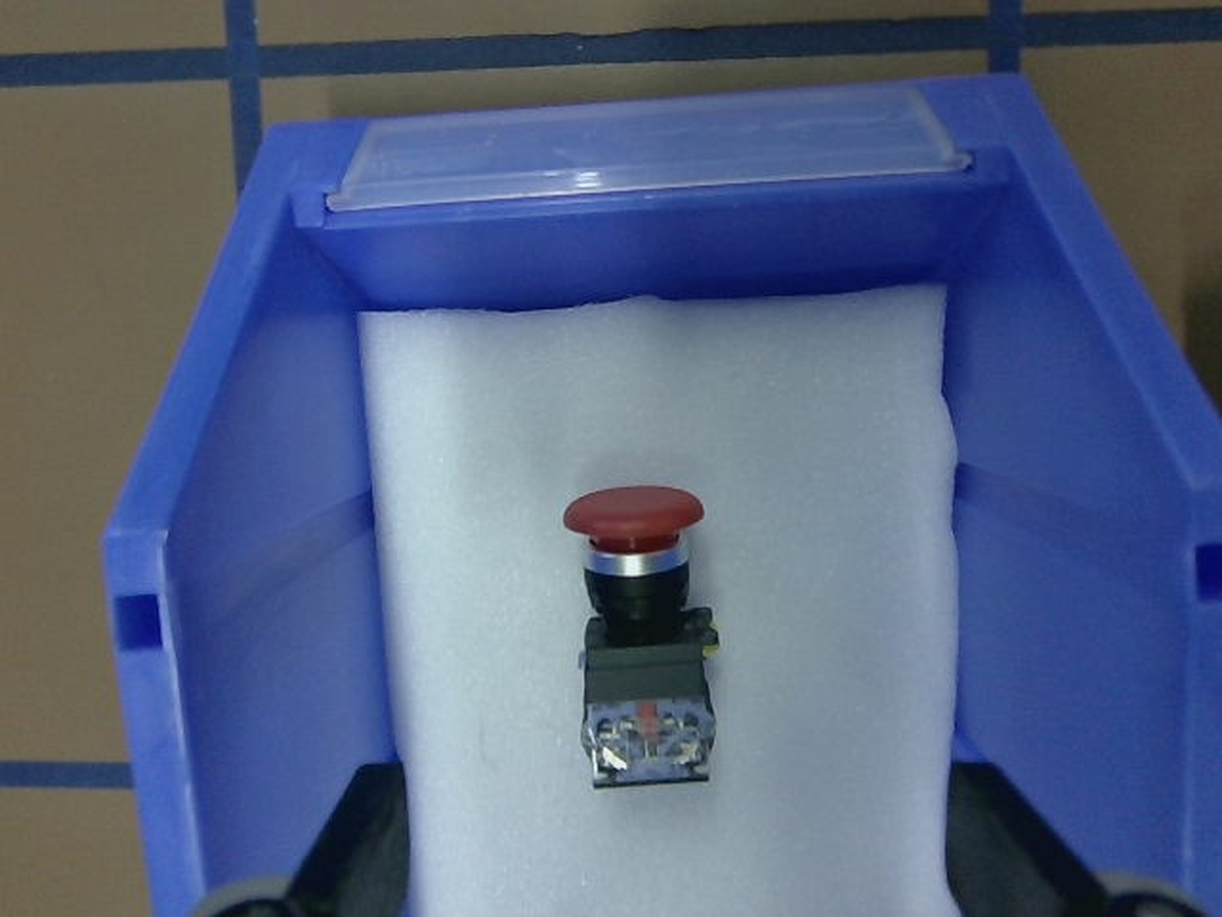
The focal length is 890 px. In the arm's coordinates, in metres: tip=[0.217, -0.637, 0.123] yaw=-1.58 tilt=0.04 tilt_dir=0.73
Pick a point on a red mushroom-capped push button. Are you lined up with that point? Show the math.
Red mushroom-capped push button: at (640, 640)
Where the gripper would land: (672, 651)
Gap right in the image ≈ -0.009 m
Gap up in the image ≈ 0.002 m
Image right, in the arm's axes = (cos(yaw), sin(yaw)) = (cos(-1.58), sin(-1.58)) = (-0.009, -1.000)
Image up, in the arm's axes = (-sin(yaw), cos(yaw)) = (1.000, -0.009)
Move = gap right × image right + gap up × image up = -0.009 × (-0.009, -1.000) + 0.002 × (1.000, -0.009) = (0.002, 0.009) m
New position = tip + move = (0.217, -0.637) + (0.002, 0.009) = (0.219, -0.628) m
Length of the move = √(0.002² + 0.009²) = 0.009 m
Lined up (within 0.02 m)? 0.009 < 0.02, so yes
